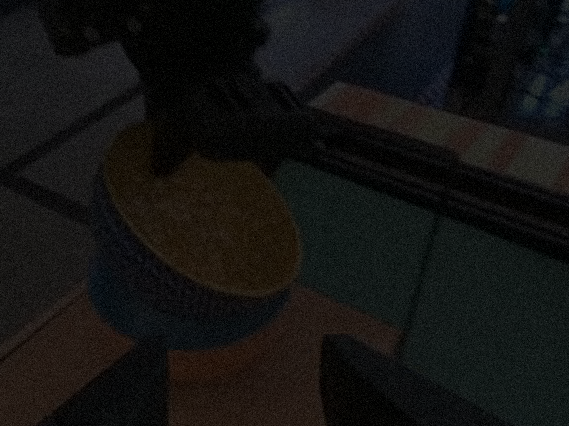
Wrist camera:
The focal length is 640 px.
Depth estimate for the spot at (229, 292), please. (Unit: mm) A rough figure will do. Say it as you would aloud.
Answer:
three hundred millimetres
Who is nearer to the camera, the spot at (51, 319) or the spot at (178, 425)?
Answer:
the spot at (178, 425)
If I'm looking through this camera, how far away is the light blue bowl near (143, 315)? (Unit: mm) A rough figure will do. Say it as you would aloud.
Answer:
three hundred fourteen millimetres
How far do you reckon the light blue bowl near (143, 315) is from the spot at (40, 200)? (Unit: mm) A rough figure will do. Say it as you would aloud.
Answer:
one thousand eight hundred seventy-five millimetres
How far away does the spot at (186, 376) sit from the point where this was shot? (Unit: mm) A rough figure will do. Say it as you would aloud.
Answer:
three hundred sixty-six millimetres
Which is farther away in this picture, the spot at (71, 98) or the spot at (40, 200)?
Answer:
the spot at (71, 98)
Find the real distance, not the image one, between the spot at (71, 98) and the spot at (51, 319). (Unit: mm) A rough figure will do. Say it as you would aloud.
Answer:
two thousand three hundred eighty millimetres
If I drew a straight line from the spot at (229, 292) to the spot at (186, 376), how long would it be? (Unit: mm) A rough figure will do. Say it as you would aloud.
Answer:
ninety-four millimetres
